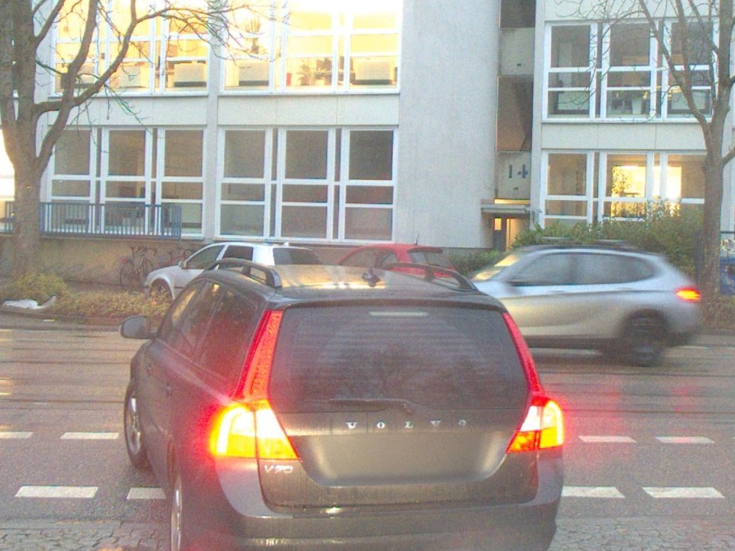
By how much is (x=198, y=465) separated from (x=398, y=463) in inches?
33.2

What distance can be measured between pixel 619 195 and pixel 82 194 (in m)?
17.8

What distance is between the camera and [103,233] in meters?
32.6

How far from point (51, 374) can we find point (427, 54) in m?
19.1

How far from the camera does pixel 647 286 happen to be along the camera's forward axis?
50.3ft

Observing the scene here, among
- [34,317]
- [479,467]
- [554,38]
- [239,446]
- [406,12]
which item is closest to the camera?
[239,446]

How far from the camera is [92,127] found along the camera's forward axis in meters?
32.9

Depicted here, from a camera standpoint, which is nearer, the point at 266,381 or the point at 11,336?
the point at 266,381

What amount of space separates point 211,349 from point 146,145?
33.8 m

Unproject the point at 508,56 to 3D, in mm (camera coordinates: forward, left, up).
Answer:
(36145, -4453, 6569)

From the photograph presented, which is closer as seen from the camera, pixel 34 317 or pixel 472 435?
pixel 472 435

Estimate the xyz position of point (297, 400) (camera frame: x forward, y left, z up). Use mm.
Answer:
(4828, 287, -494)

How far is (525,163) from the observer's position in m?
36.1

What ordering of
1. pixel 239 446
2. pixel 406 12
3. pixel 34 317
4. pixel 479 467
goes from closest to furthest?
pixel 239 446 < pixel 479 467 < pixel 34 317 < pixel 406 12

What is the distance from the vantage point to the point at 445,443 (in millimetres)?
5075

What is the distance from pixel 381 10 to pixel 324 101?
468cm

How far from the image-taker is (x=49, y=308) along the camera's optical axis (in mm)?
20589

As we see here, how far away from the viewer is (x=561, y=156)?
37271mm

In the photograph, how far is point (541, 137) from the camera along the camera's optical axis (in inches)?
1377

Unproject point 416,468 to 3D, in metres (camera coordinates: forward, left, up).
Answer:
(5.00, -0.21, -0.79)

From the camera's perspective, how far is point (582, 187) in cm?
3876

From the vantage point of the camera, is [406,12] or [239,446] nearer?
[239,446]

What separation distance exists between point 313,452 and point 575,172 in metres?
34.0
